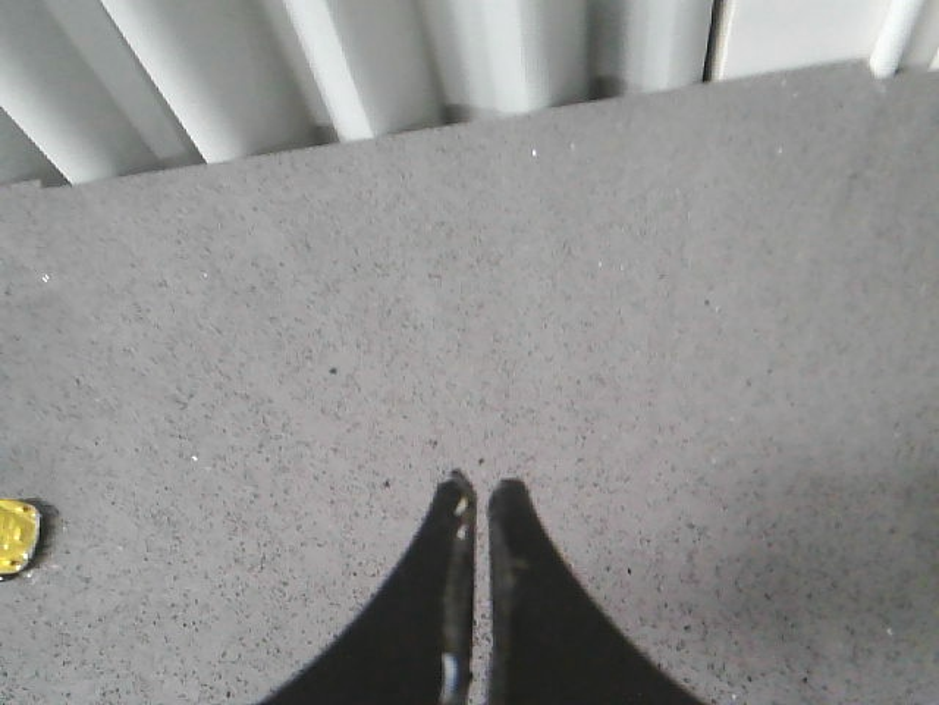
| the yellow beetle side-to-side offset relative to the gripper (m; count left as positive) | +0.276 |
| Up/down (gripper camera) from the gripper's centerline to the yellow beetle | down |
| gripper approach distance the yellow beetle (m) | 0.278 |
